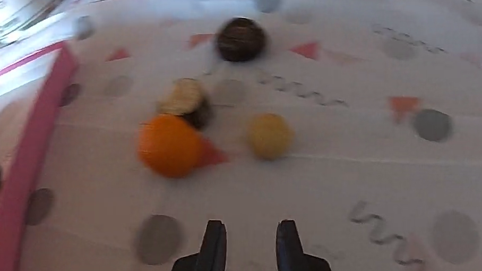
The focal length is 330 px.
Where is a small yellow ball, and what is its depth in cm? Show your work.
Position in the image: (270, 135)
Endpoints: (268, 159), (272, 113)
Size in pixels = √((272 − 268)² + (159 − 113)²) = 46 px
Actual size ≈ 2.7 cm
Depth = focal length × actual size ÷ size in pixels = 330 × 2.7 ÷ 46 = 19.4 cm
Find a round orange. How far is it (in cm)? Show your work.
Position in the image: (170, 144)
Endpoints: (143, 124), (194, 167)
Size in pixels = √((194 − 143)² + (167 − 124)²) = 67 px
Actual size ≈ 4.0 cm
Depth = focal length × actual size ÷ size in pixels = 330 × 4.0 ÷ 67 = 19.7 cm
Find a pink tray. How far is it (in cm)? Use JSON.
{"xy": [14, 106], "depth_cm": 28.3}
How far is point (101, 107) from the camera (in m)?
0.255
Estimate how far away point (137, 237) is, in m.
0.176
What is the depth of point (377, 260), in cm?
15.0
